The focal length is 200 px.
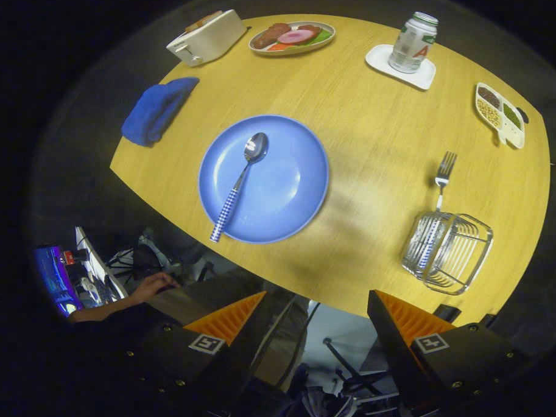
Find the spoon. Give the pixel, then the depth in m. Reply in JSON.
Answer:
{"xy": [240, 182], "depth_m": 0.296}

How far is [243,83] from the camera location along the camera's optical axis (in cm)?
32.2

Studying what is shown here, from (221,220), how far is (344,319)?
1.091 m

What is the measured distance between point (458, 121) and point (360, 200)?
27.3cm

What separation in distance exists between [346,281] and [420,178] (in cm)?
21.4

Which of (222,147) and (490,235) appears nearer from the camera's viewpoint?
(490,235)

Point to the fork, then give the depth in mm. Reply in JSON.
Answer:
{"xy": [440, 198], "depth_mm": 203}

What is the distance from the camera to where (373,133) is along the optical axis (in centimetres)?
26.3

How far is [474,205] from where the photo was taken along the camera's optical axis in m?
0.208

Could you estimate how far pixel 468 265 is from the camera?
20.4 cm

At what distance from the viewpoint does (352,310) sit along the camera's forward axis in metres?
0.257

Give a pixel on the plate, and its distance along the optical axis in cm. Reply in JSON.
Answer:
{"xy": [289, 192], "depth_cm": 28.9}

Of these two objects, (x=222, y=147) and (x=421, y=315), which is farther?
(x=222, y=147)

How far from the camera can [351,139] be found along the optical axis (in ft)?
0.891

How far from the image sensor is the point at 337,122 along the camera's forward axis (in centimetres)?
27.7

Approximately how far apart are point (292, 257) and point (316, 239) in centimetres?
4.9

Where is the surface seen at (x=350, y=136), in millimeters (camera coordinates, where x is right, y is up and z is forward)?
(104, 128, 272)

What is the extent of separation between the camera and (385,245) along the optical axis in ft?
0.824

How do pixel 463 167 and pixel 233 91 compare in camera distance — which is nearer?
pixel 463 167

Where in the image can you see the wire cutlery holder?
(447, 251)

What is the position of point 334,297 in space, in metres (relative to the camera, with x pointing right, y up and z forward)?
(0.080, -0.156, 0.267)
